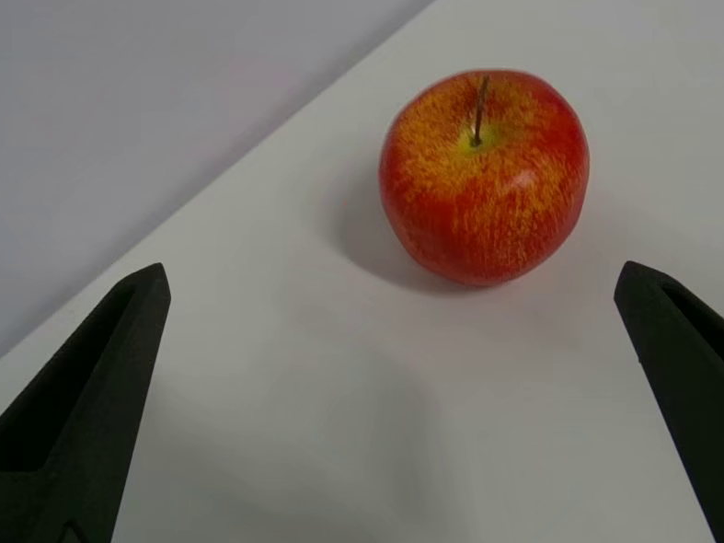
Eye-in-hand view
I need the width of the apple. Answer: 7.6 cm
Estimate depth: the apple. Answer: 20.3 cm
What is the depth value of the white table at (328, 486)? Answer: 22.0 cm
